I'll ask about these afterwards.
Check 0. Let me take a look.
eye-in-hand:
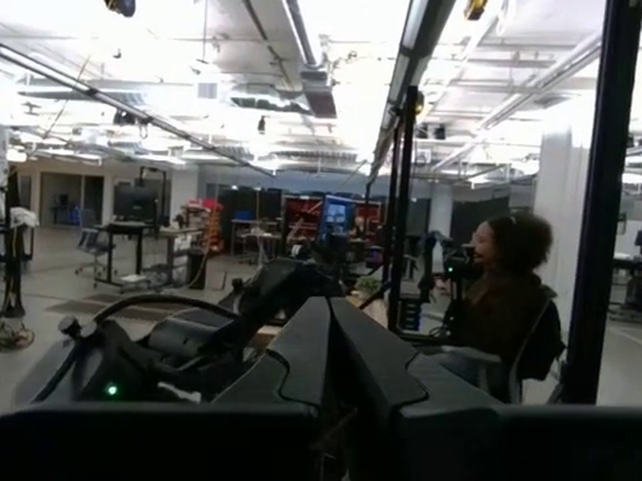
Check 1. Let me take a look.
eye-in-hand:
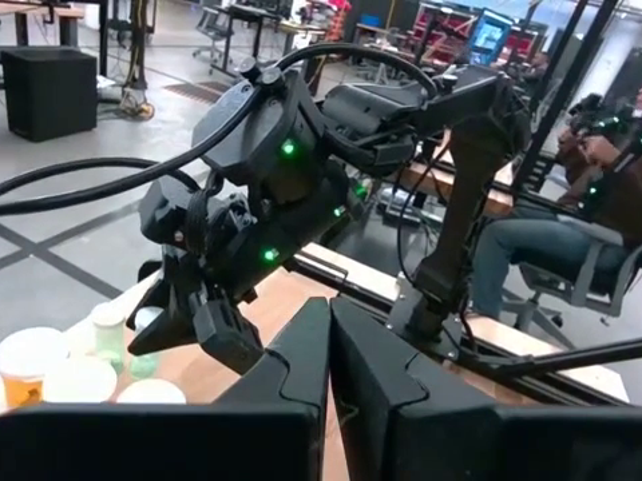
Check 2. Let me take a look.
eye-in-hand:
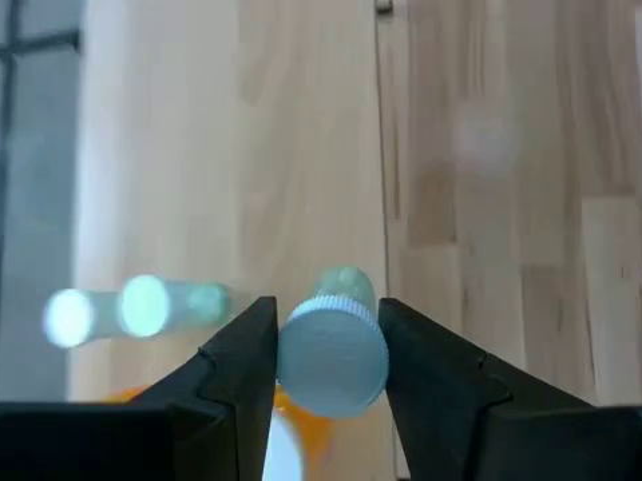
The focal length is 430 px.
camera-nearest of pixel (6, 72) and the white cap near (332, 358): the white cap near (332, 358)
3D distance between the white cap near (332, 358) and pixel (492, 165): 0.3 m
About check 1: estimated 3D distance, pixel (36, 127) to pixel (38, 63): 0.4 m
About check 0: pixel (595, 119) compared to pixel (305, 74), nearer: pixel (595, 119)
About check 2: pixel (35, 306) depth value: 1.5 m
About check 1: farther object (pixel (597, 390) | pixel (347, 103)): pixel (597, 390)
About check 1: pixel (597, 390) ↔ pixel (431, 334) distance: 0.3 m
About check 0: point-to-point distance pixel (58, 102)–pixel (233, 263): 2.9 m
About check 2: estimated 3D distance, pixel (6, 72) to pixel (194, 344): 1.9 m
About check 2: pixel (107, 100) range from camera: 0.3 m
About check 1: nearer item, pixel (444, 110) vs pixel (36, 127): pixel (444, 110)
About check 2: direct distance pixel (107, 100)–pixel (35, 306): 1.5 m
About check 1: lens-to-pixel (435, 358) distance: 0.7 m
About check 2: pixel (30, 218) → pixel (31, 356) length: 0.5 m
